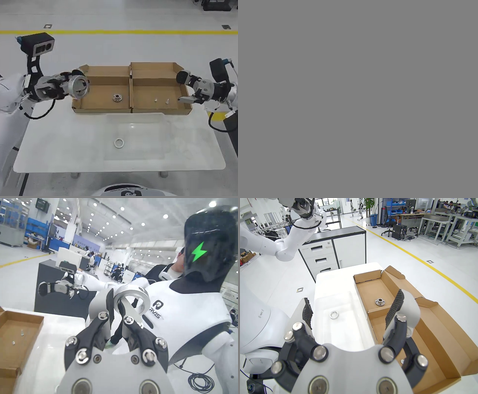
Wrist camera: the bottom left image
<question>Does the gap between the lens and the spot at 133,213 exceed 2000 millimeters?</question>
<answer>yes</answer>
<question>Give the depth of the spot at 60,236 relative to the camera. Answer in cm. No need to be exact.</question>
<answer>585</answer>
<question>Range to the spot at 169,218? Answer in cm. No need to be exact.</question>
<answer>401</answer>
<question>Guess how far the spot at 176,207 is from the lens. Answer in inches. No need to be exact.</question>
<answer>128</answer>
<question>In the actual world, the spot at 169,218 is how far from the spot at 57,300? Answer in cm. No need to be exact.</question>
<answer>588</answer>
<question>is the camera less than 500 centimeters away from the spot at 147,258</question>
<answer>no</answer>
